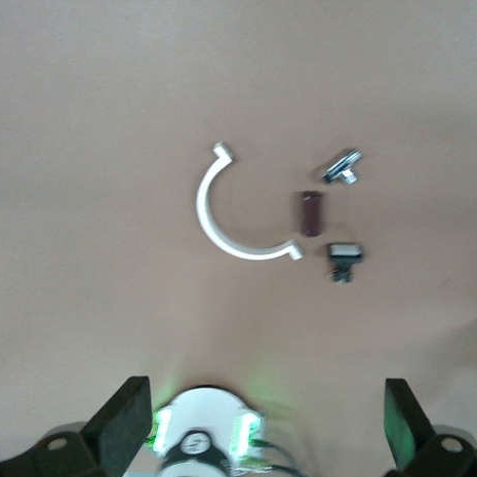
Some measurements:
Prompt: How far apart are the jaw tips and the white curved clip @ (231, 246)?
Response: 43.9 centimetres

